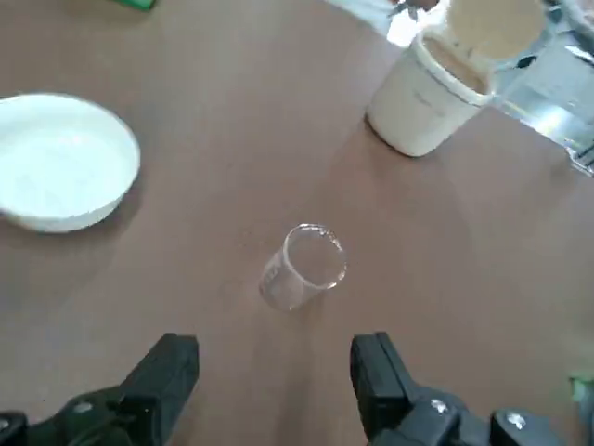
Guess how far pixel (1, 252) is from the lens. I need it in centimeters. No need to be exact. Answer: Approx. 27 cm.
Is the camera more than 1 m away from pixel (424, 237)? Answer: No.
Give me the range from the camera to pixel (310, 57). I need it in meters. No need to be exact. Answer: Approx. 0.57 m.
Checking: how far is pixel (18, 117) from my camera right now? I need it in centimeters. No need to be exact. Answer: Approx. 29 cm.
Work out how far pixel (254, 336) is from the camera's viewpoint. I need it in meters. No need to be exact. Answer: Approx. 0.32 m.
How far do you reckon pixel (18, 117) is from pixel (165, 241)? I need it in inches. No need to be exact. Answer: Approx. 6 in.
